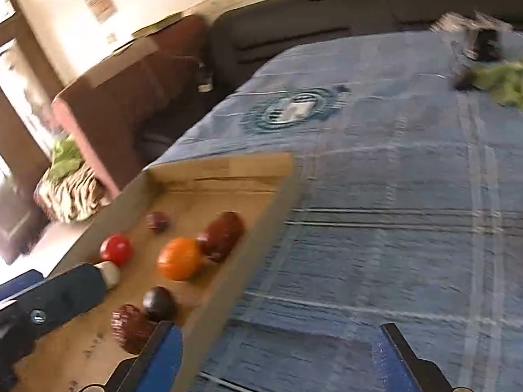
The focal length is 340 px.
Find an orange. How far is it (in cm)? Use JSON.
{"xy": [179, 259], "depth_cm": 24.2}
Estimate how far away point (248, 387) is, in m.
0.18
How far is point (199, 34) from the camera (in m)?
1.59
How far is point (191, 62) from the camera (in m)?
1.57
